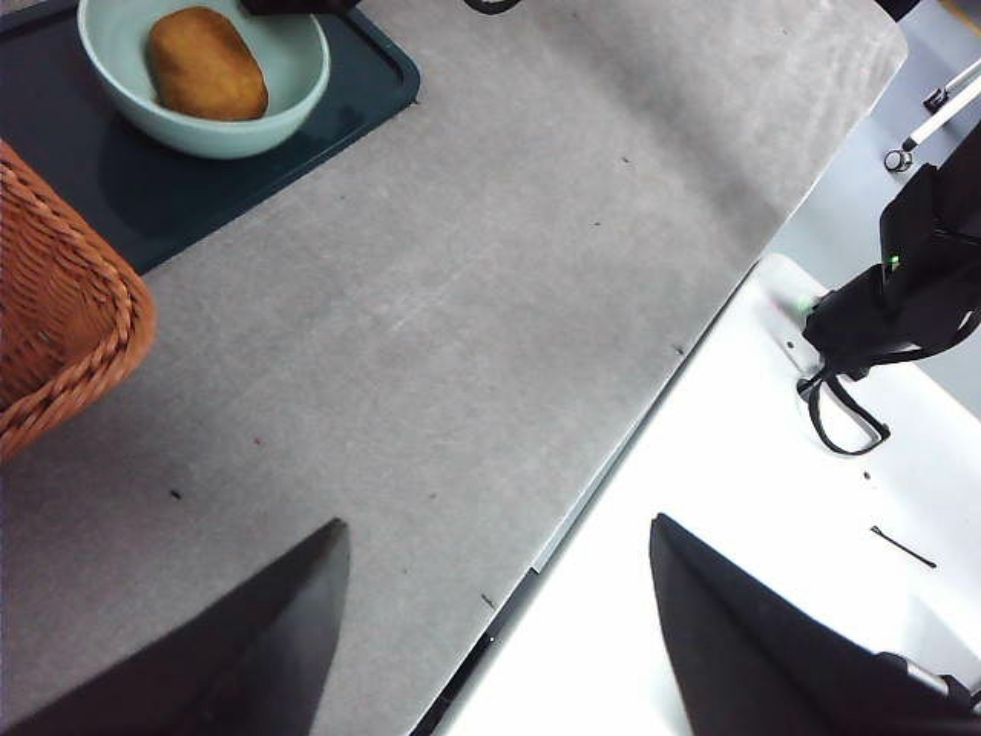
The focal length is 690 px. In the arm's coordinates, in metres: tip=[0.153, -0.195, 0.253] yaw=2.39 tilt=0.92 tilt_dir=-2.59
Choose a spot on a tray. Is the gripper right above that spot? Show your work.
Tray: pixel (198, 177)
Spot straight below the gripper: (339, 680)
Offset right in the image ≈ -0.108 m
Offset up in the image ≈ 0.255 m
Image right, in the arm's axes = (cos(yaw), sin(yaw)) = (cos(2.39), sin(2.39)) = (-0.731, 0.683)
Image up, in the arm's axes = (-sin(yaw), cos(yaw)) = (-0.683, -0.731)
Move = offset right · image right + offset up · image up = -0.108 · (-0.731, 0.683) + 0.255 · (-0.683, -0.731) = (-0.095, -0.260) m
Goal = tip + move = (0.153, -0.195) + (-0.095, -0.260) = (0.058, -0.455) m
Length of the move = √((-0.095)² + (-0.260)²) = 0.277 m
Lined up (within 0.02 m)? 0.277 ≥ 0.02, so no
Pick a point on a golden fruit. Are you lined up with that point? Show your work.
Golden fruit: pixel (206, 63)
Spot straight below the gripper: (339, 680)
Offset right in the image ≈ -0.109 m
Offset up in the image ≈ 0.288 m
Image right, in the arm's axes = (cos(yaw), sin(yaw)) = (cos(2.39), sin(2.39)) = (-0.731, 0.683)
Image up, in the arm's axes = (-sin(yaw), cos(yaw)) = (-0.683, -0.731)
Move = offset right · image right + offset up · image up = -0.109 · (-0.731, 0.683) + 0.288 · (-0.683, -0.731) = (-0.117, -0.285) m
Goal = tip + move = (0.153, -0.195) + (-0.117, -0.285) = (0.036, -0.480) m
Length of the move = √((-0.117)² + (-0.285)²) = 0.308 m
Lined up (within 0.02 m)? 0.308 ≥ 0.02, so no
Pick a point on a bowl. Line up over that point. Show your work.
Bowl: pixel (293, 115)
Spot straight below the gripper: (339, 680)
Offset right in the image ≈ -0.061 m
Offset up in the image ≈ 0.263 m
Image right, in the arm's axes = (cos(yaw), sin(yaw)) = (cos(2.39), sin(2.39)) = (-0.731, 0.683)
Image up, in the arm's axes = (-sin(yaw), cos(yaw)) = (-0.683, -0.731)
Move = offset right · image right + offset up · image up = -0.061 · (-0.731, 0.683) + 0.263 · (-0.683, -0.731) = (-0.135, -0.234) m
Goal = tip + move = (0.153, -0.195) + (-0.135, -0.234) = (0.018, -0.429) m
Length of the move = √((-0.135)² + (-0.234)²) = 0.270 m
Lined up to begin with (within 0.02 m)? 0.270 ≥ 0.02, so no
